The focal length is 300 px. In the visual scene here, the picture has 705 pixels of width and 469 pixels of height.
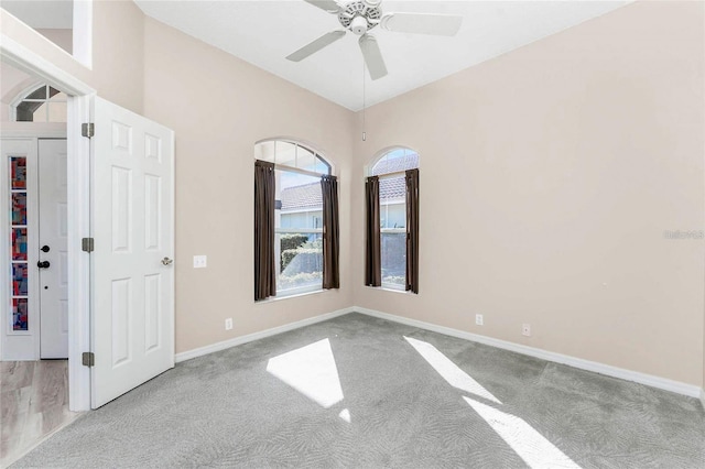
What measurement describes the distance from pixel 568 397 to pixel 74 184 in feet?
13.1

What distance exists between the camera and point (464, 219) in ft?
11.7

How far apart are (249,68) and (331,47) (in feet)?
3.40

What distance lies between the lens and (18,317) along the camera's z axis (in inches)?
114

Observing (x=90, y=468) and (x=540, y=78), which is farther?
(x=540, y=78)

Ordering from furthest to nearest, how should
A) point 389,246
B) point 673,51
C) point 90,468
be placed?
1. point 389,246
2. point 673,51
3. point 90,468

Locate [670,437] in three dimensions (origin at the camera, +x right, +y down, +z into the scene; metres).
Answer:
(1.97, 1.26, 1.83)

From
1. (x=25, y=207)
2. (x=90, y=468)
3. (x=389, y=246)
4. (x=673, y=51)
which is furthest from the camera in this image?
(x=389, y=246)

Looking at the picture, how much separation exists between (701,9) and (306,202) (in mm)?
4165

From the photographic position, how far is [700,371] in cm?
227

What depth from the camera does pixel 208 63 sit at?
312 cm

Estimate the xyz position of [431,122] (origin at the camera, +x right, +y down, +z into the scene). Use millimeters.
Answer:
(1025, -1455, 3840)

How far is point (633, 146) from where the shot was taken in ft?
8.28

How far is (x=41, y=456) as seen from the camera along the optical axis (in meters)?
1.64

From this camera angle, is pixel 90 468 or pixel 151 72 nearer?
pixel 90 468

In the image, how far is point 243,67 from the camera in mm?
3414

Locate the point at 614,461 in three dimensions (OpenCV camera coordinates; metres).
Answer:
(1.45, 1.26, 1.64)

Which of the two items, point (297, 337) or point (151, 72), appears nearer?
point (151, 72)

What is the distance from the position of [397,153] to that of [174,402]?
12.6 feet

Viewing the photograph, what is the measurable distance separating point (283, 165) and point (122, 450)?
3164 millimetres

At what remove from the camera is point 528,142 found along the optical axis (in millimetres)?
3074

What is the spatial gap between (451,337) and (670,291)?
199 cm

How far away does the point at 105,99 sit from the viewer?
2.27 meters
